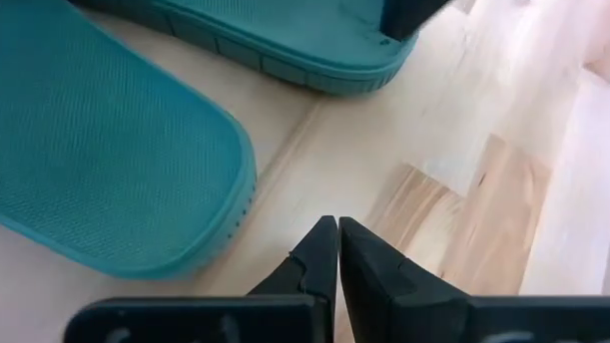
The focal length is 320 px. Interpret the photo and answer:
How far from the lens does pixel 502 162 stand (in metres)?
0.18

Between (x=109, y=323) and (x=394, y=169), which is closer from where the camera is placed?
(x=109, y=323)

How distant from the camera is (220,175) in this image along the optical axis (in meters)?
0.13

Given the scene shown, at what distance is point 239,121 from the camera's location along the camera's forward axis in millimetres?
162

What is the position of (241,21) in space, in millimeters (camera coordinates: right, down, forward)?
(-31, -72, 155)

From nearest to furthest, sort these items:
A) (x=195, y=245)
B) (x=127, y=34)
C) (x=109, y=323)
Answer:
(x=109, y=323)
(x=195, y=245)
(x=127, y=34)

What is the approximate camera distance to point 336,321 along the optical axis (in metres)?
0.14

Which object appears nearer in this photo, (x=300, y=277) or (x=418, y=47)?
(x=300, y=277)

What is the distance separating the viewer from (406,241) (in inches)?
6.16

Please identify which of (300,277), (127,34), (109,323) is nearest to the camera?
(109,323)

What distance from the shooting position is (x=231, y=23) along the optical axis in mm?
154

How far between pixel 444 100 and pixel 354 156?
0.07 meters

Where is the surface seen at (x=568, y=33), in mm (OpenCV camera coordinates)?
(190, -100, 229)

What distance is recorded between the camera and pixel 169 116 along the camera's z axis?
14.0cm

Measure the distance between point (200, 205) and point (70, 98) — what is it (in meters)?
0.07

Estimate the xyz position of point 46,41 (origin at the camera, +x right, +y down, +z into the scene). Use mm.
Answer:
(-113, -57, 141)

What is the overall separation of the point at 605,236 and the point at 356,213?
0.14 m

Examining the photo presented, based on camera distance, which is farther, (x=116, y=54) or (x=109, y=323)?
(x=116, y=54)

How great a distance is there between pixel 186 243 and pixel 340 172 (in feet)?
0.26

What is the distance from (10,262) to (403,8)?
0.614ft

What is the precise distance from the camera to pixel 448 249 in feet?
0.52

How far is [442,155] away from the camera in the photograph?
177 mm

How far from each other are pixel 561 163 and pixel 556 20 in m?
0.12
